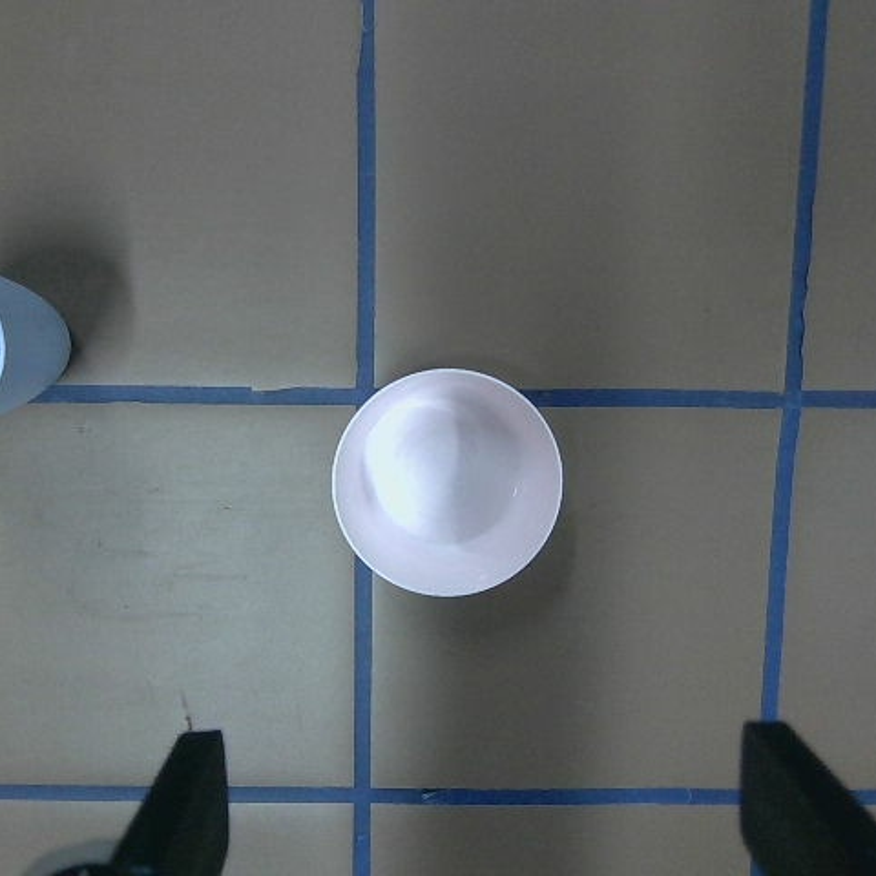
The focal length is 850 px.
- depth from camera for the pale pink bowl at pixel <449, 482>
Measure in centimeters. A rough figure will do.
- 47 cm
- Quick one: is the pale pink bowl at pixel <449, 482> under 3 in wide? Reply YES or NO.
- NO
